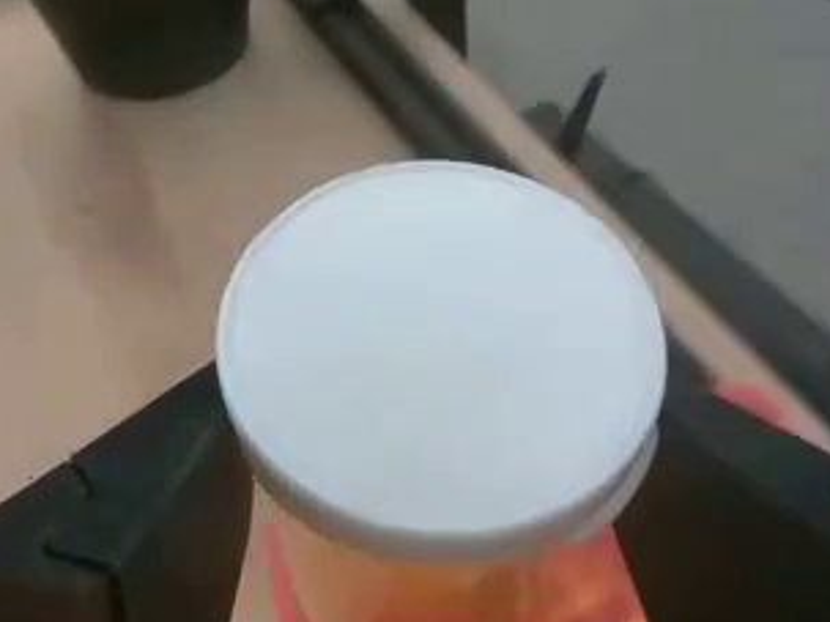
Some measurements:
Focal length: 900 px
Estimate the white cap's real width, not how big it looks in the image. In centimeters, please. Approx. 4.3 cm.
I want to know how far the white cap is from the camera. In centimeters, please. Approx. 8.7 cm.
